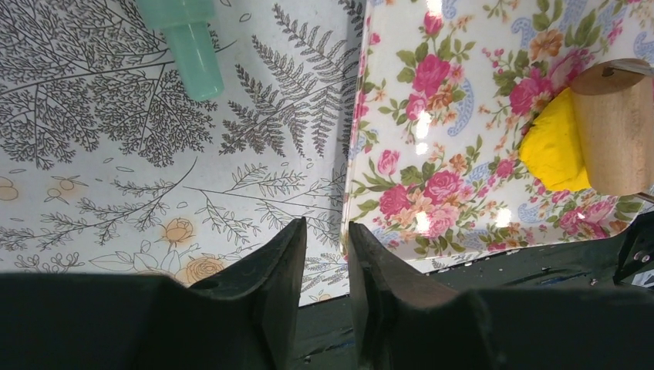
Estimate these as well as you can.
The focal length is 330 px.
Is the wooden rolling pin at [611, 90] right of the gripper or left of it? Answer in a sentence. To reach the wooden rolling pin at [611, 90], the hand has to go right.
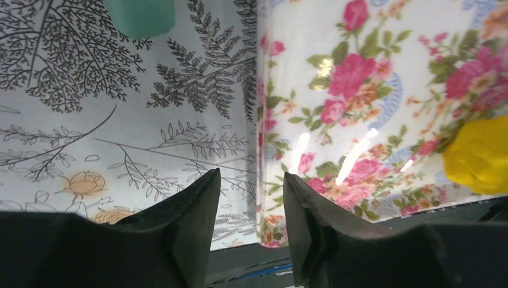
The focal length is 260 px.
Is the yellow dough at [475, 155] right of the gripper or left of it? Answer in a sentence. To reach the yellow dough at [475, 155], the hand has to go right.
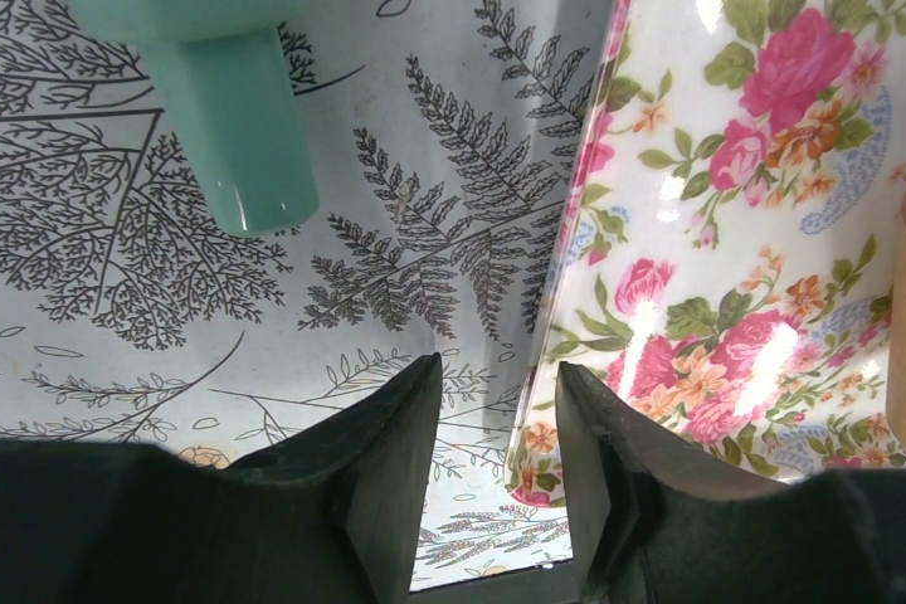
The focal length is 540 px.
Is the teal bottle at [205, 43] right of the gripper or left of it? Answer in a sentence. To reach the teal bottle at [205, 43], the hand has to go left.
